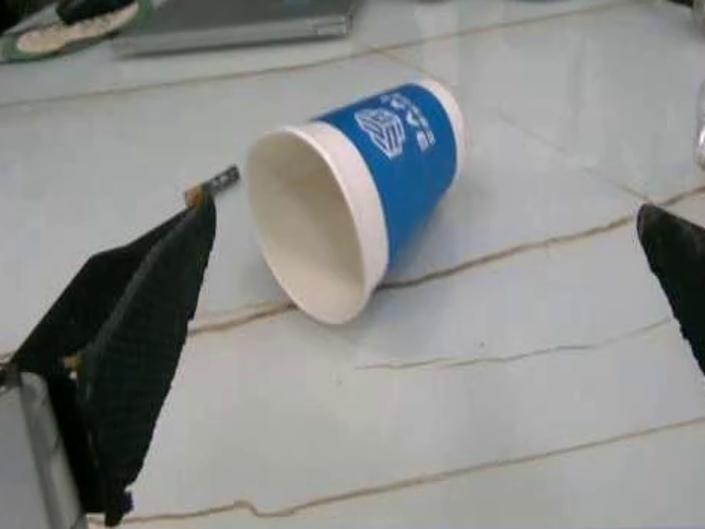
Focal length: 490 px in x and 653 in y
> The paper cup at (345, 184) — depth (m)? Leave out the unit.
0.220
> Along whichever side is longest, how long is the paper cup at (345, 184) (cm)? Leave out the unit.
12.1
